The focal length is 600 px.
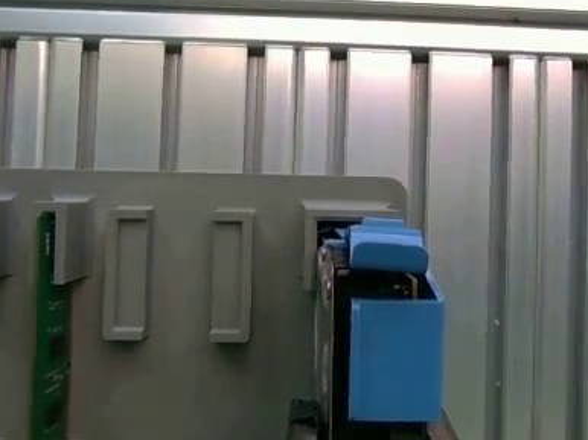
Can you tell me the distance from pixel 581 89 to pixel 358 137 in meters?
0.114

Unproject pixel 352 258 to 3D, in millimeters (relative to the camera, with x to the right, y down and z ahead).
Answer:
(12, 8, 127)

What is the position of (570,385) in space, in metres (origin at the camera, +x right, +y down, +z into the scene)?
(0.134, 0.081, 0.291)

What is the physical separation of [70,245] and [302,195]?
4.07 inches

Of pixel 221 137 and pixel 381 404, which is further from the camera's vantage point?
pixel 221 137

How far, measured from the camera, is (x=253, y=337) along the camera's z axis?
28.2 cm

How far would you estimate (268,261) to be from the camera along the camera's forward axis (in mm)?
280

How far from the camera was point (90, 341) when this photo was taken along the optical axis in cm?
28.5

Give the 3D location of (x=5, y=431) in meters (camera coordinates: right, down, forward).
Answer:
(-0.130, 0.095, 0.287)

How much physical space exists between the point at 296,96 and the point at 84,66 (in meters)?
0.103

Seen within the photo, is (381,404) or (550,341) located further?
(550,341)

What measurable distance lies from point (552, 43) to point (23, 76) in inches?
10.09

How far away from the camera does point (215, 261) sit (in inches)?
10.83

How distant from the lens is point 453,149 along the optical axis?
287mm

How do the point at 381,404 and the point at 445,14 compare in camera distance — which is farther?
the point at 445,14

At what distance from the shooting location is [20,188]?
0.282 metres

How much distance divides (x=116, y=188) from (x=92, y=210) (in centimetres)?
1.5

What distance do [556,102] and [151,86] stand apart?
0.646 ft

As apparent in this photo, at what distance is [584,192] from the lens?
287 mm

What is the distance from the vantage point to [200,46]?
0.286 m

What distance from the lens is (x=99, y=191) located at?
0.921 ft
